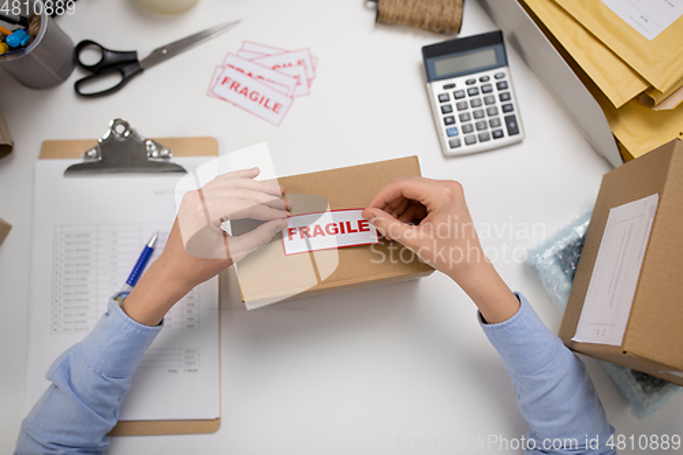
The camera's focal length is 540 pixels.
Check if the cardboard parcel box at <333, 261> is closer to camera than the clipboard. yes
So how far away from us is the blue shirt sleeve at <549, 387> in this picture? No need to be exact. about 21 inches
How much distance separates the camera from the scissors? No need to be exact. about 25 inches
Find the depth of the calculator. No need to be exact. about 24 inches
